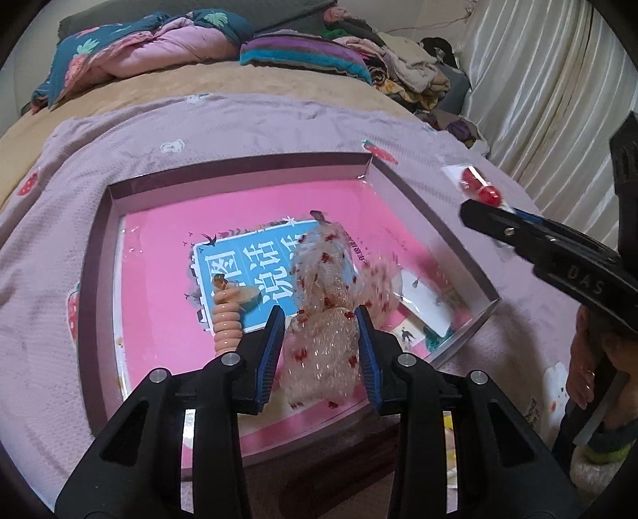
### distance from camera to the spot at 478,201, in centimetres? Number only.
13.1

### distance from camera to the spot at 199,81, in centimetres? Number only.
52.0

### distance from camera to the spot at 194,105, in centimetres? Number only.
35.1

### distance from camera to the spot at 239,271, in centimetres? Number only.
17.8

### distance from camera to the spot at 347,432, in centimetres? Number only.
12.1

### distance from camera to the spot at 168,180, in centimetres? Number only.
19.1

